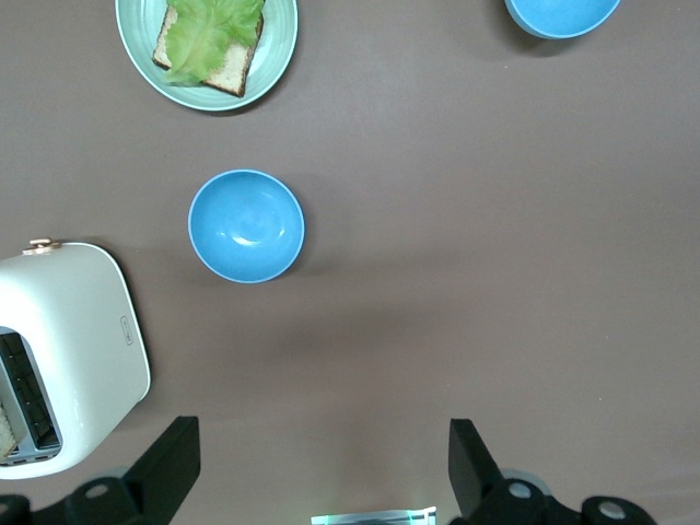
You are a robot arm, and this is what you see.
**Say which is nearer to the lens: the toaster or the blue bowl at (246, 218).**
the toaster

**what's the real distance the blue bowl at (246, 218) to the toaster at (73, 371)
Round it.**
approx. 0.25 metres

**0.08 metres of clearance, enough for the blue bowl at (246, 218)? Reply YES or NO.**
NO

